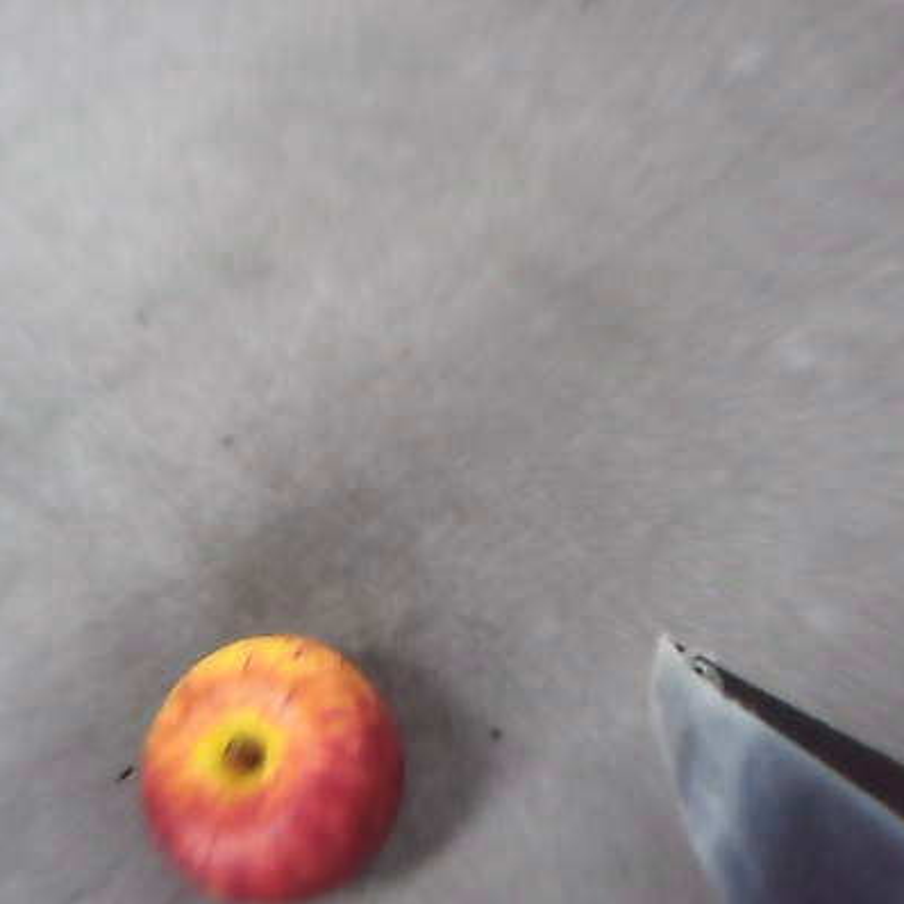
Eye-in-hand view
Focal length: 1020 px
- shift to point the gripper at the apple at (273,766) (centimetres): 1 to the left, 10 down
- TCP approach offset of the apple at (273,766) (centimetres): 10
